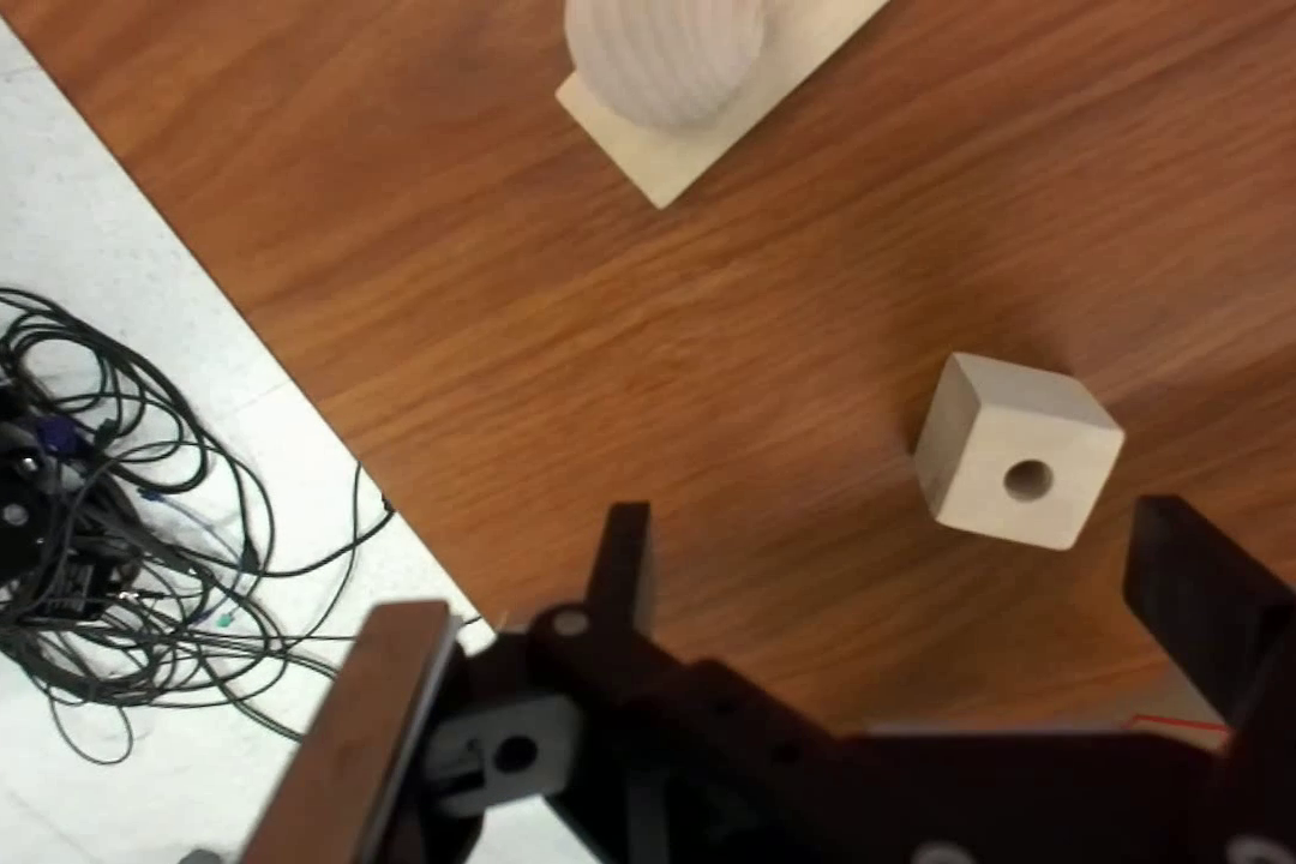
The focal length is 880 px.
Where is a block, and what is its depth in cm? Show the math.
Location: (1020, 439)
Edge pixels: (923, 430), (1107, 476)
Size in pixels = √((1107 - 923)² + (476 - 430)²) = 190 px
True size ≈ 4.1 cm
Depth = focal length × true size / size in pixels = 880 × 4.1 / 190 = 19.0 cm
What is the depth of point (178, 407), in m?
1.06
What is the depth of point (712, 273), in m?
0.19
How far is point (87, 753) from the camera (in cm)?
132.3
